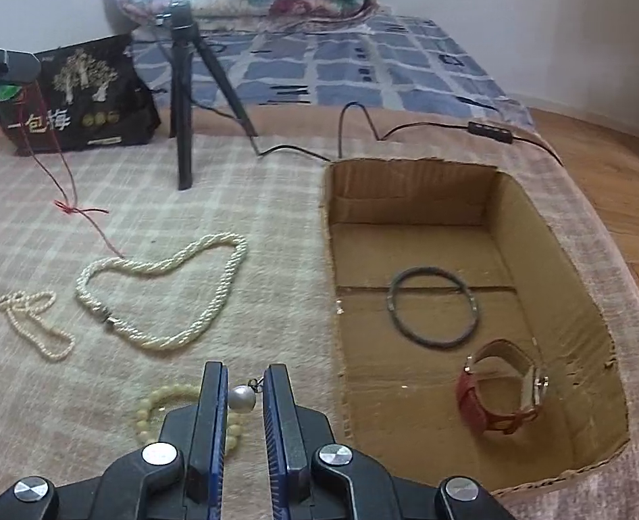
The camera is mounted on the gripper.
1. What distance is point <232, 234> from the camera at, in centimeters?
The depth is 35.4 cm.
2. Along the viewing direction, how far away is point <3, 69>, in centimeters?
The camera is 13.8 cm from point <3, 69>.
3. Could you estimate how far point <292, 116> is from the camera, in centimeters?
It's roughly 55.1 cm from the lens.
